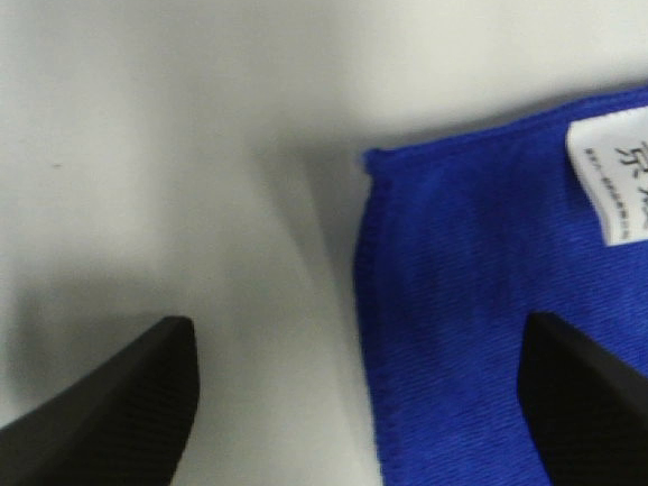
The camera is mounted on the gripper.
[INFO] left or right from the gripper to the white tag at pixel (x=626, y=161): right
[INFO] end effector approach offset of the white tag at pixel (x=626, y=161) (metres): 0.029
